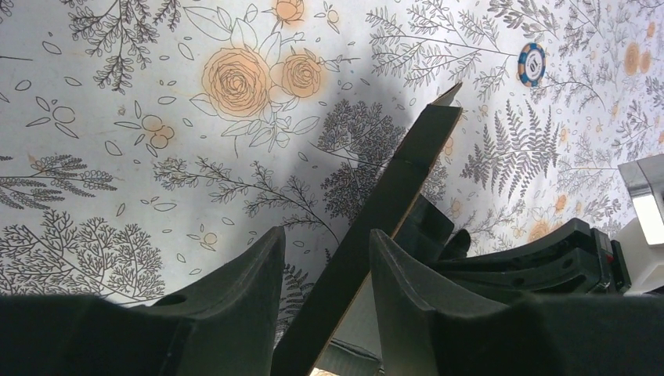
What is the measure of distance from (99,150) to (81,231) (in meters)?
0.04

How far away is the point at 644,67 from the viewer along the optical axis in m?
0.44

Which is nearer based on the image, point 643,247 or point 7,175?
point 7,175

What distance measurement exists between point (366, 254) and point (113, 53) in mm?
160

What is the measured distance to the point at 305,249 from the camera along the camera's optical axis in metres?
0.23

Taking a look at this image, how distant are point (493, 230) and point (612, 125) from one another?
24.5 centimetres

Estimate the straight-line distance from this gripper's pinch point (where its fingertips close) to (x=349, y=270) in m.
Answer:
0.04

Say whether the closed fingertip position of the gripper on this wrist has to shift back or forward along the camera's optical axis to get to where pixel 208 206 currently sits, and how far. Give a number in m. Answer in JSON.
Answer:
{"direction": "forward", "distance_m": 0.047}

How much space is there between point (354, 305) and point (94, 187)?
0.614 ft

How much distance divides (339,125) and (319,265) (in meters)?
0.10

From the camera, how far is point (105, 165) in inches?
6.61

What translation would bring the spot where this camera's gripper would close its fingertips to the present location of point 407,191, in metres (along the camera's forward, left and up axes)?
(0.039, -0.043, 0.019)

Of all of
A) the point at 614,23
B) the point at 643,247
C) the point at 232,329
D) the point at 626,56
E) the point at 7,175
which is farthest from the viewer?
the point at 626,56

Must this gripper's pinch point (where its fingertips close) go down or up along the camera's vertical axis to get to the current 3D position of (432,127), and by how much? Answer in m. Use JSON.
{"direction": "up", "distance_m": 0.057}

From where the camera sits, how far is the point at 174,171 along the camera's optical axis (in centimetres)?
18.4

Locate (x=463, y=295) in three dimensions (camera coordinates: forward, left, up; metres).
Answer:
(0.077, -0.030, -0.024)

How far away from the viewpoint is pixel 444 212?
297 mm

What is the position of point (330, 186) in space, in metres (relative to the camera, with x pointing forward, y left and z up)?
(0.234, 0.003, 0.004)

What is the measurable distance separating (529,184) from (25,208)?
405 millimetres

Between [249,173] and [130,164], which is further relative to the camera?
[249,173]

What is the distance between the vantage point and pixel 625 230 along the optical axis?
0.22 metres

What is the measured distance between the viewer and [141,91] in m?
0.17

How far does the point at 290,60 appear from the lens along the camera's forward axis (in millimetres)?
205

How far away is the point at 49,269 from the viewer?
0.538 feet

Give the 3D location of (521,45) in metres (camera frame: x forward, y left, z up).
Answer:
(0.309, -0.174, 0.135)

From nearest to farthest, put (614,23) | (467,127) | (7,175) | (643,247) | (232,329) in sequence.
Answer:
(232,329)
(7,175)
(643,247)
(467,127)
(614,23)
